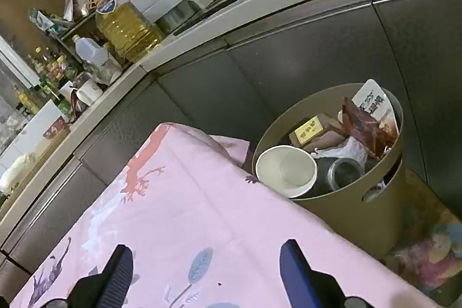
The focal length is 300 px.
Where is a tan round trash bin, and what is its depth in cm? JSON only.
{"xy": [357, 208], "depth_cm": 29.0}
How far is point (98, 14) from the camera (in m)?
1.003
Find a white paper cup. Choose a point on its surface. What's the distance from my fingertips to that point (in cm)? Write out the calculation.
Where the fingertips would meet: pixel (207, 255), depth: about 12.9 cm
White paper cup: pixel (285, 169), depth: about 36.3 cm
Forward = object depth - fingertip depth = 36.3 - 12.9 = 23.4 cm
Right of the fingertips: about 10.1 cm
Down from the fingertips: about -4.2 cm
Total distance = sqrt(forward^2 + right^2 + down^2) = sqrt(23.4^2 + 10.1^2 + (-4.2)^2) = 25.8 cm
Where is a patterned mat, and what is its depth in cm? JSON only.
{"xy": [434, 256], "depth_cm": 32.3}
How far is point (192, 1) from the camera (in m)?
1.101
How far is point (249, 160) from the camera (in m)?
0.656
